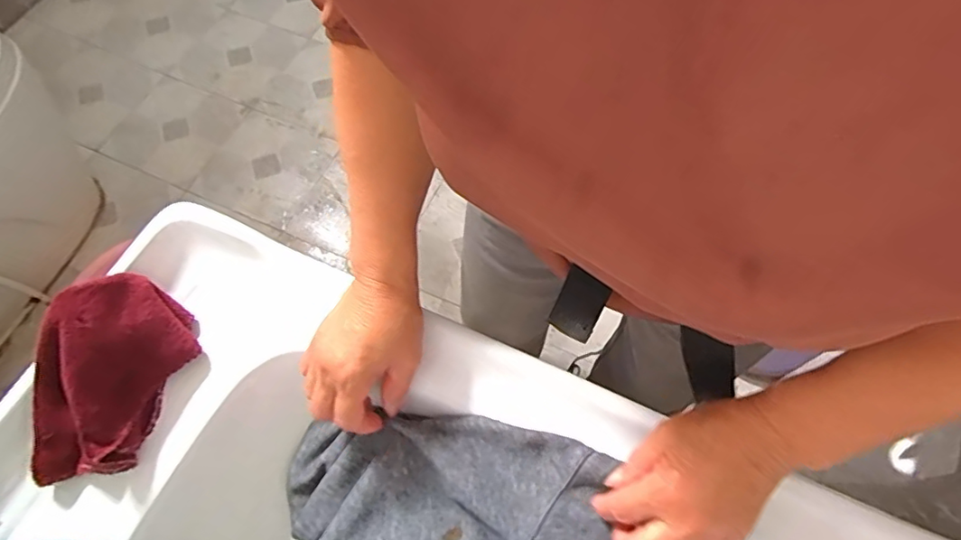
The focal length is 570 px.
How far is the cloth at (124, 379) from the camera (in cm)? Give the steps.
Edge pixels: (114, 274), (114, 473)
True span ≈ 16.0 cm
Apparent span = 473 - 274 = 199 px
Distance = focal length * true span / apparent span = 570 * 16.0 / 199 = 45.8 cm
